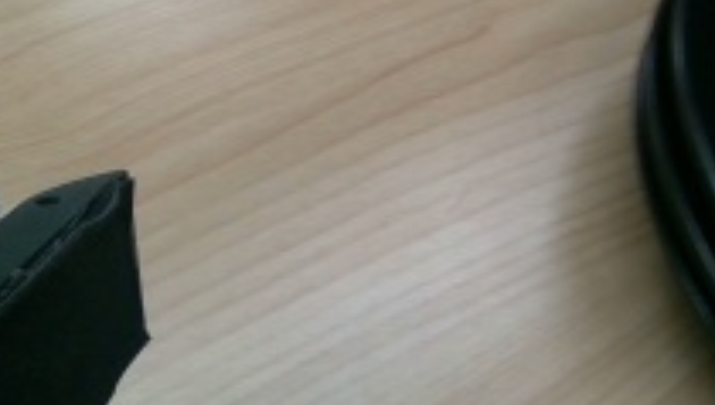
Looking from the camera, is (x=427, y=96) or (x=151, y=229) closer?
(x=151, y=229)

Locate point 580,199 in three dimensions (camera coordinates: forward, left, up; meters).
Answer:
(0.202, -0.062, 0.001)

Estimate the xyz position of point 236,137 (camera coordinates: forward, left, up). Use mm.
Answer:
(204, 33, 18)

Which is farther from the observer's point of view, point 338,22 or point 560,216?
point 338,22

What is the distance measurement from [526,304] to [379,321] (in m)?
0.037

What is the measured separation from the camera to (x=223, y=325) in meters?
0.176

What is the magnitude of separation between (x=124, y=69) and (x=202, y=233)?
59 mm

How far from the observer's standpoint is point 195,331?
0.575 ft

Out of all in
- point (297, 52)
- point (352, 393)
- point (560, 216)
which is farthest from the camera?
point (297, 52)

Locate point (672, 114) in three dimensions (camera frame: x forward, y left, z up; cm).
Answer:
(16.7, -7.3, 2.1)

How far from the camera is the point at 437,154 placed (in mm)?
206

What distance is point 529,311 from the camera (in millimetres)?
184

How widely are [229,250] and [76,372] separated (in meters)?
0.106

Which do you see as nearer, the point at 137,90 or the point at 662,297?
the point at 662,297

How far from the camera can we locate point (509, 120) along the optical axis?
214 mm

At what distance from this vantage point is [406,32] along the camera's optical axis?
0.753ft

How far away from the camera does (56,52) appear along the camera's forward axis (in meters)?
0.215

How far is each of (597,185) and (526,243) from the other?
1.18 inches

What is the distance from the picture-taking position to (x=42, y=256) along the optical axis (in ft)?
0.245

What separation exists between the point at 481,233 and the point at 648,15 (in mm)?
109

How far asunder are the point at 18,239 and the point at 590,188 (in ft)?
0.531

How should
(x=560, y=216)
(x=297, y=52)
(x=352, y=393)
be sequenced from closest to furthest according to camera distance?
(x=352, y=393), (x=560, y=216), (x=297, y=52)

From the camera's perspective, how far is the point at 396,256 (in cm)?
18.9
